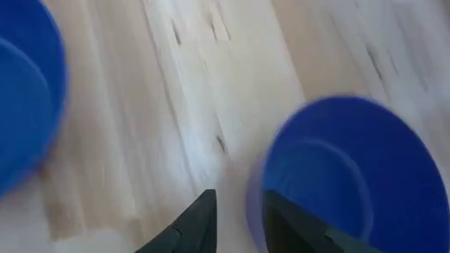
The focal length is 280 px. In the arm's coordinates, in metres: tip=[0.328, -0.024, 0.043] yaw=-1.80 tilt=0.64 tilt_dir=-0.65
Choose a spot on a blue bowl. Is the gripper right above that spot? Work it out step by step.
Blue bowl: pixel (353, 174)
Spot straight below the gripper: (204, 202)
Offset right in the image ≈ 0.097 m
Offset up in the image ≈ 0.019 m
Image right, in the arm's axes = (cos(yaw), sin(yaw)) = (cos(-1.80), sin(-1.80)) = (-0.227, -0.974)
Image up, in the arm's axes = (-sin(yaw), cos(yaw)) = (0.974, -0.227)
Move = offset right × image right + offset up × image up = 0.097 × (-0.227, -0.974) + 0.019 × (0.974, -0.227) = (-0.004, -0.099) m
Target = tip + move = (0.328, -0.024) + (-0.004, -0.099) = (0.324, -0.123) m
Distance to move = √((-0.004)² + (-0.099)²) = 0.099 m
Lined up (within 0.02 m)? 0.099 ≥ 0.02, so no
